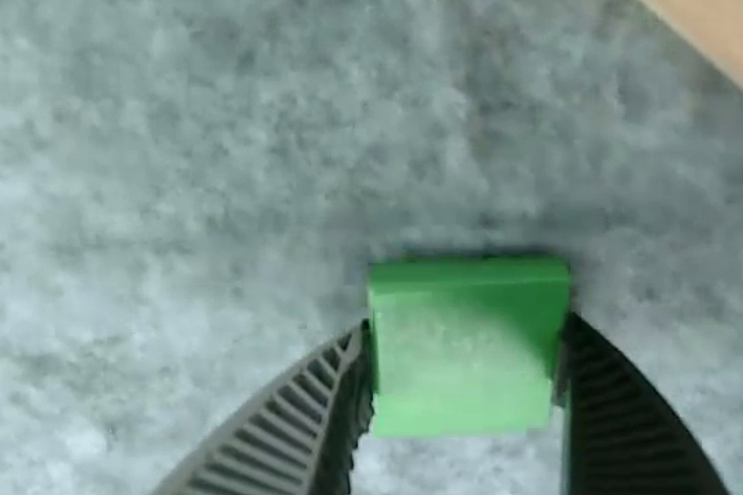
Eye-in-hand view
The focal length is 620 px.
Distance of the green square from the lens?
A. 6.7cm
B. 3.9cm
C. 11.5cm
C.
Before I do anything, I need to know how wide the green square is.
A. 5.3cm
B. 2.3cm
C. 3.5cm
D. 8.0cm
C.
